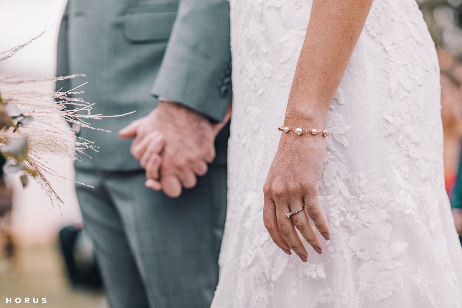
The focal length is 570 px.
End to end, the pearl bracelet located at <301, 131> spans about 6.2 cm.
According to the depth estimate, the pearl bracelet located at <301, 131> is 68.8 cm from the camera.
